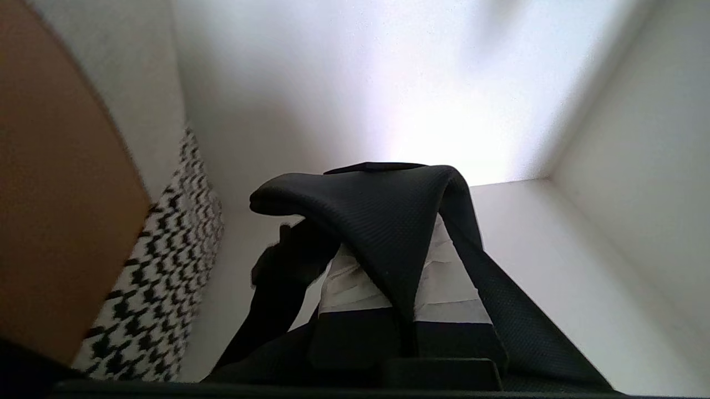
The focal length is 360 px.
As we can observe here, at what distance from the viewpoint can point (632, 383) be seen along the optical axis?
1.315 ft
